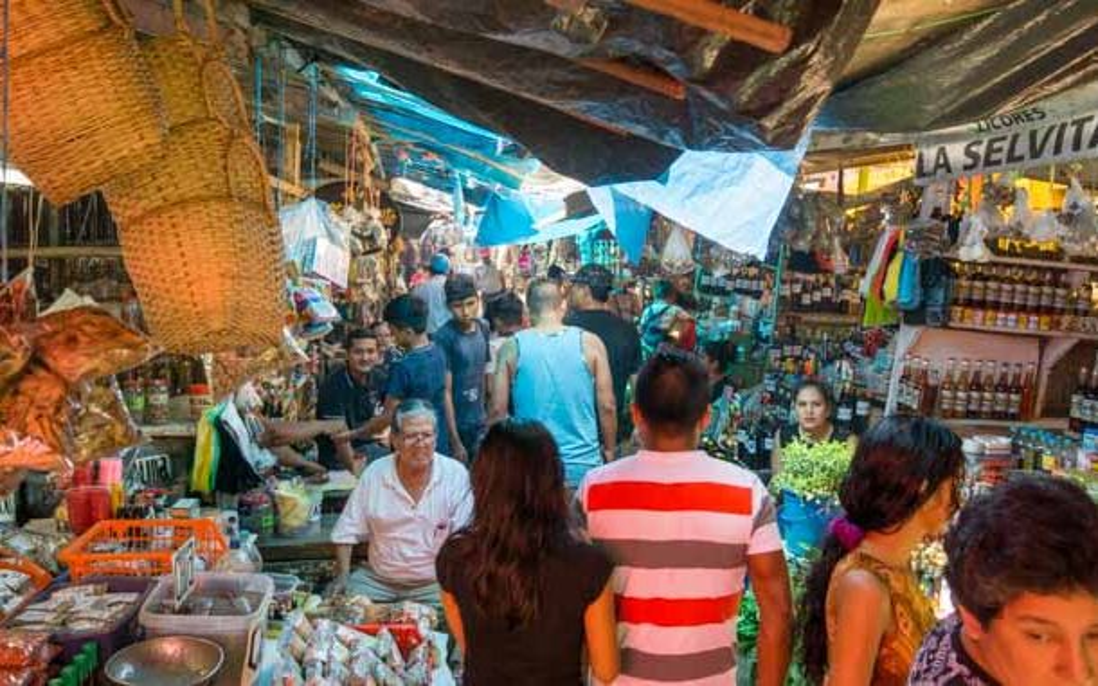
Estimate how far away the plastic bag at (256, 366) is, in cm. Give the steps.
Endpoints: (208, 382), (301, 341)
Actual size ≈ 39.3 cm
Apparent size = √((301 − 208)² + (382 − 341)²) = 102 px
Focal length ≈ 840 px
Depth = focal length × actual size ÷ apparent size = 840 × 39.3 ÷ 102 = 323.6 cm
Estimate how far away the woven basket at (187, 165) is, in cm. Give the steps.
Endpoints: (103, 192), (267, 174)
Actual size ≈ 37.5 cm
Apparent size = √((267 − 103)² + (192 − 174)²) = 165 px
Depth = focal length × actual size ÷ apparent size = 840 × 37.5 ÷ 165 = 190.9 cm
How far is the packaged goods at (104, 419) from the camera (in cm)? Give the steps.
Endpoints: (104, 378), (104, 457)
Actual size ≈ 17.3 cm
Apparent size = 457 − 378 = 79 px
Depth = focal length × actual size ÷ apparent size = 840 × 17.3 ÷ 79 = 183.9 cm
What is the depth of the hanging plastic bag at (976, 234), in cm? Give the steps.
Endpoints: (974, 213), (974, 262)
Actual size ≈ 31.9 cm
Apparent size = 262 − 213 = 49 px
Depth = focal length × actual size ÷ apparent size = 840 × 31.9 ÷ 49 = 546.9 cm
